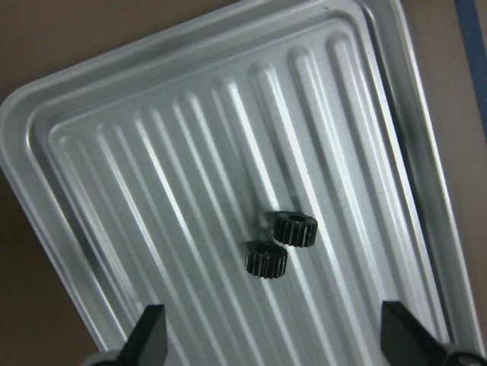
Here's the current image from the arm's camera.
Is the small black toothed bearing gear at (294, 229) more than 0.01 m in width?
Yes.
